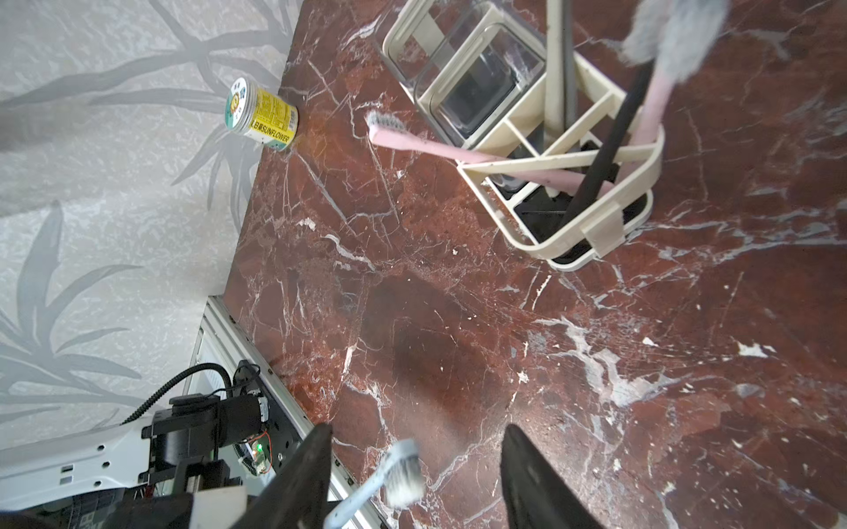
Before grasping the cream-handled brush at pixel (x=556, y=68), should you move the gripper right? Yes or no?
yes
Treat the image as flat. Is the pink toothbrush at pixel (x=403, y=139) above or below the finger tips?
above
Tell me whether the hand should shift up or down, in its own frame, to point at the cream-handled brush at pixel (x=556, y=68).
up
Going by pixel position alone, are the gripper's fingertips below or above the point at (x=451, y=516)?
above
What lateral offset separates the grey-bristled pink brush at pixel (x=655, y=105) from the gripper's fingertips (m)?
right 0.088 m
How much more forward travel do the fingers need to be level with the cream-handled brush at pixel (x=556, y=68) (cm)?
11.2 cm
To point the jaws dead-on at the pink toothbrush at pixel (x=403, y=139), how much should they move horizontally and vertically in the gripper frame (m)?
left 0.007 m / up 0.073 m
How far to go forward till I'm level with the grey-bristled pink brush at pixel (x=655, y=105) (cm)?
6.1 cm
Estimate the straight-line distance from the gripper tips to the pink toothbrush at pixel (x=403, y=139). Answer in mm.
134 mm
